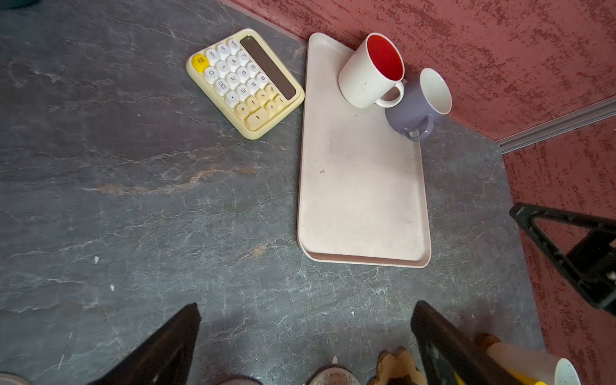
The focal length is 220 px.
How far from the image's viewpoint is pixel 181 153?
263 mm

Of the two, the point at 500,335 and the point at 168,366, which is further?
the point at 500,335

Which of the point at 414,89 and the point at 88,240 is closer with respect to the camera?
the point at 88,240

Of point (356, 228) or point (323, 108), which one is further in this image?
point (323, 108)

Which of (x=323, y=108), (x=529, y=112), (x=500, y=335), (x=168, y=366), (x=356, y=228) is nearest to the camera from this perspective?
(x=168, y=366)

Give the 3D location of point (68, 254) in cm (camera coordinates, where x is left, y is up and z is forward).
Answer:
(21.9, -5.5, 20.0)

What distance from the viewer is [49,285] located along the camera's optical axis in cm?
19.0

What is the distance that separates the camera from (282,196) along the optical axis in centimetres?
30.8

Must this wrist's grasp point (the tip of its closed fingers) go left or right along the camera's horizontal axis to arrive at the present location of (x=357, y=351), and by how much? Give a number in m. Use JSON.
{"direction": "right", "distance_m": 0.073}

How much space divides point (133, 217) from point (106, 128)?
0.097 meters

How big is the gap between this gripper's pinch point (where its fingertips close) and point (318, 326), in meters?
0.226

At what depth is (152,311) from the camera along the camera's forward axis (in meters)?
0.217

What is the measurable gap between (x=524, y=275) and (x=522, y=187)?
0.259 meters

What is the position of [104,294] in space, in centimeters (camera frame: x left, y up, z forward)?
(19.0, -9.1, 20.4)

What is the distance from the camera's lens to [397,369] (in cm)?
31.8

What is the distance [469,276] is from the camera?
45.4 centimetres

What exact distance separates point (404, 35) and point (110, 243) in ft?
1.736

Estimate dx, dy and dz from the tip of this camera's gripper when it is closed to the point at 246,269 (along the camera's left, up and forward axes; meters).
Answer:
(0.071, -0.039, 0.171)

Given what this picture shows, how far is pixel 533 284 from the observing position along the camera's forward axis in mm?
602

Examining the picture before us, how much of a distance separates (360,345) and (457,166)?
456 millimetres

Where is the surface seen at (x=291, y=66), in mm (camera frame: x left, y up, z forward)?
(24, 199, 373)

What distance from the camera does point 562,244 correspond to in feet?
1.865

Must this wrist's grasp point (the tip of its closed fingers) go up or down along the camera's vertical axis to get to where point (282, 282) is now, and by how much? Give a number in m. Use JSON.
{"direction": "down", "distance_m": 0.059}

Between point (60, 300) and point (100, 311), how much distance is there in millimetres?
32

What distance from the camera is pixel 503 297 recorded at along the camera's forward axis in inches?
19.25

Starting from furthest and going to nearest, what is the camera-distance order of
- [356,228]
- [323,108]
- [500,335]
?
[500,335]
[323,108]
[356,228]

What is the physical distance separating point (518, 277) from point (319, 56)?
26.59 inches
